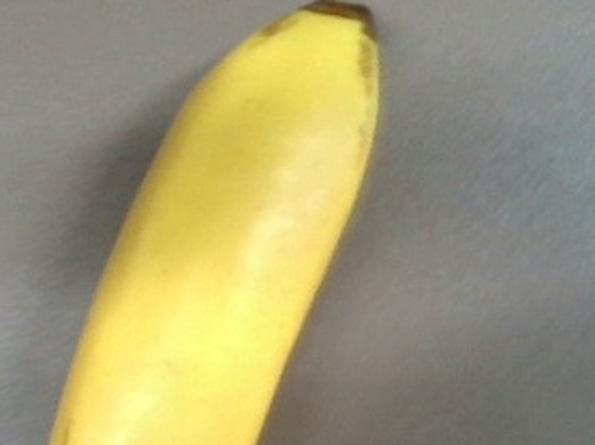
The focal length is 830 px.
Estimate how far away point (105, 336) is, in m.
0.133
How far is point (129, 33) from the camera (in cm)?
16.8
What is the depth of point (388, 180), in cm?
16.9
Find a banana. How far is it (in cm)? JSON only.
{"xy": [247, 195], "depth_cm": 12.8}
